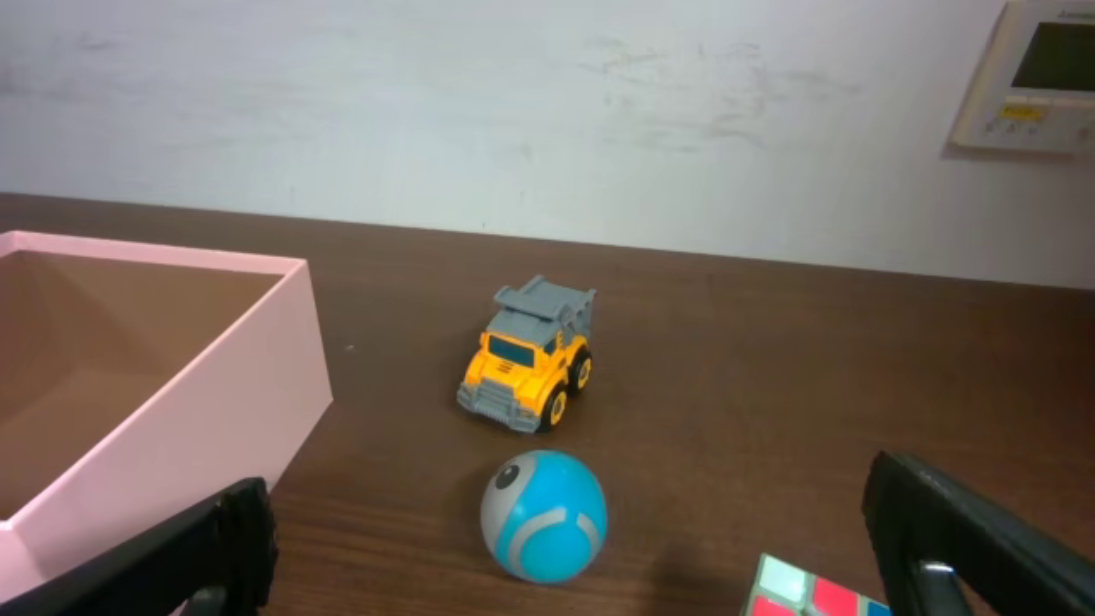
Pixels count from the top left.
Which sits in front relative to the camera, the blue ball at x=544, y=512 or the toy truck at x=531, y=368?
the blue ball

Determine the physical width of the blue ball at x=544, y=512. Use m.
around 0.056m

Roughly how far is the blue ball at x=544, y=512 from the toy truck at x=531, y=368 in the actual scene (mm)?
around 113mm

